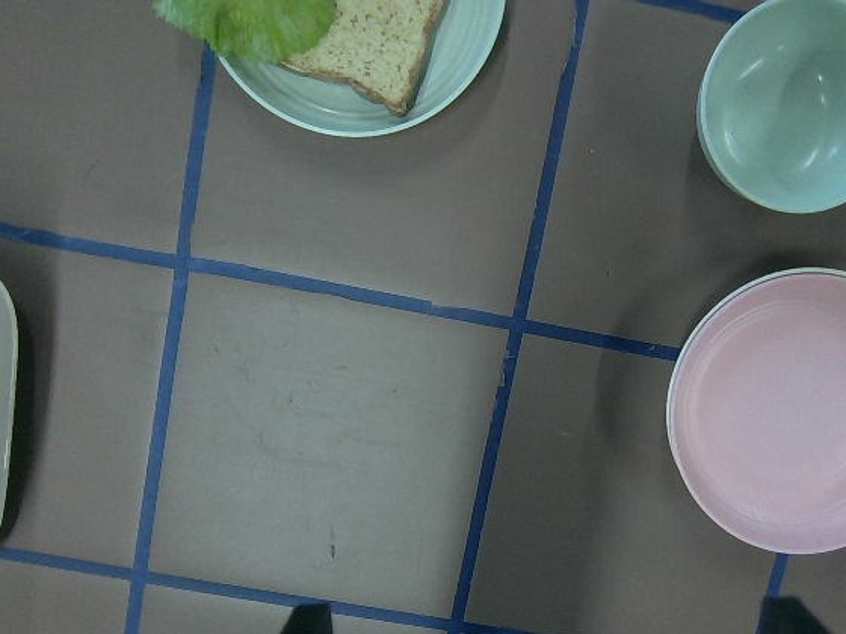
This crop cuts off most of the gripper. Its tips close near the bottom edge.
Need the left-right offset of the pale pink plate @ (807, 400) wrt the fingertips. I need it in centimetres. The TCP must translate sideways to align with the pale pink plate, by 22.5 cm right.
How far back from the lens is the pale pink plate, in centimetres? Looking through the camera, the pale pink plate is about 52.7 cm away.
